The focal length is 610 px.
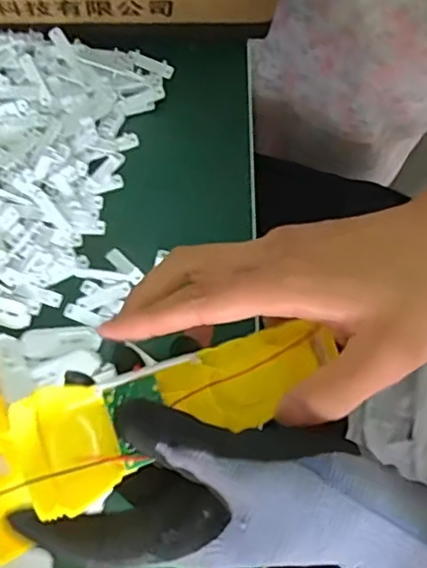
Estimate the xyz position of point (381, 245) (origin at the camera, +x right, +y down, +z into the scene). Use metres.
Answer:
(0.074, -0.017, 0.275)

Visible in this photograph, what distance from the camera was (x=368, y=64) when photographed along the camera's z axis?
0.557 meters

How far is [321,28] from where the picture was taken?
0.570 metres

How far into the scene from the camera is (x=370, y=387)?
0.259 metres

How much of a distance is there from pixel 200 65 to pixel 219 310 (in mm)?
261

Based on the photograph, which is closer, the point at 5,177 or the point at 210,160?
the point at 5,177

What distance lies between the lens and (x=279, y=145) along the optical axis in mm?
782

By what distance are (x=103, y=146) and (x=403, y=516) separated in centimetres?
29.9

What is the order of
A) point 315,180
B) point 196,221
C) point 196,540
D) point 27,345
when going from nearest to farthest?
point 196,540 < point 27,345 < point 196,221 < point 315,180

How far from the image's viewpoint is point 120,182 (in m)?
0.427

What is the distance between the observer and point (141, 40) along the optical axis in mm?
440

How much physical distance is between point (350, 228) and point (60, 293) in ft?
0.682

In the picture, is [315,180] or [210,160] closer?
[210,160]

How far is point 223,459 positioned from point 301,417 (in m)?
0.042

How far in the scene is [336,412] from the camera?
258 millimetres

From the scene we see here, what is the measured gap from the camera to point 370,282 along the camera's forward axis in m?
0.264

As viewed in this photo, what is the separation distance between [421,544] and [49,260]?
0.273 m

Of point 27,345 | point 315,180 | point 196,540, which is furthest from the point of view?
point 315,180

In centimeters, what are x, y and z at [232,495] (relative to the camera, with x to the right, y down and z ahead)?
(0.7, 8.2, 24.2)

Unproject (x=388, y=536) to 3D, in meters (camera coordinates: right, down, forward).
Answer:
(0.069, 0.101, 0.252)

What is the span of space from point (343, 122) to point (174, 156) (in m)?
0.271

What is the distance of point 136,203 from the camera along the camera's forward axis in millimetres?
431
